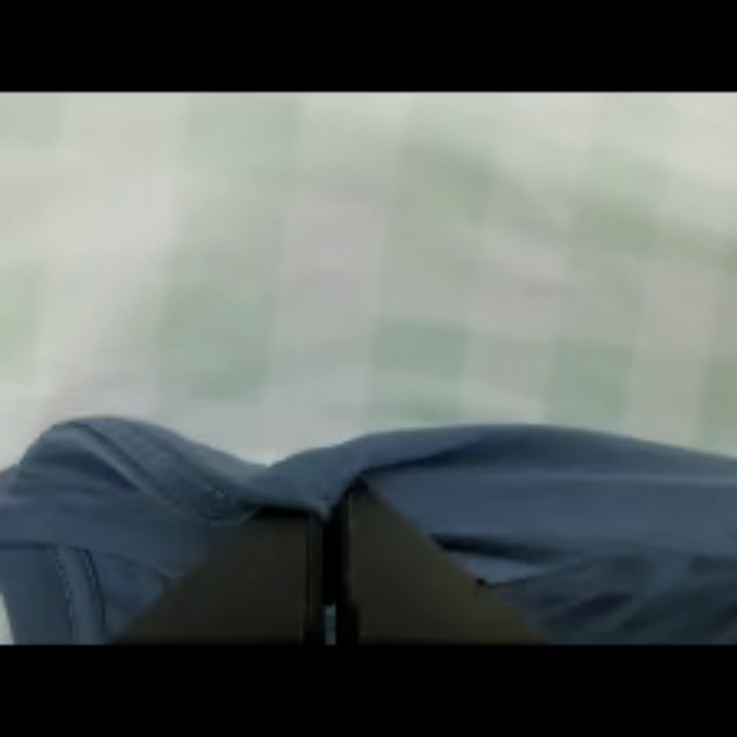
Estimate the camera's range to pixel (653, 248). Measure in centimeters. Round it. 32
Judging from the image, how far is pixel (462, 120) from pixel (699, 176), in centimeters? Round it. 11
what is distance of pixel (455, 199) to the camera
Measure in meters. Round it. 0.30
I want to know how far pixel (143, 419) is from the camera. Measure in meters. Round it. 0.27
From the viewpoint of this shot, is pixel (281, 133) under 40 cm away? Yes.
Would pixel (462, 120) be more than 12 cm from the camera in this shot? Yes.
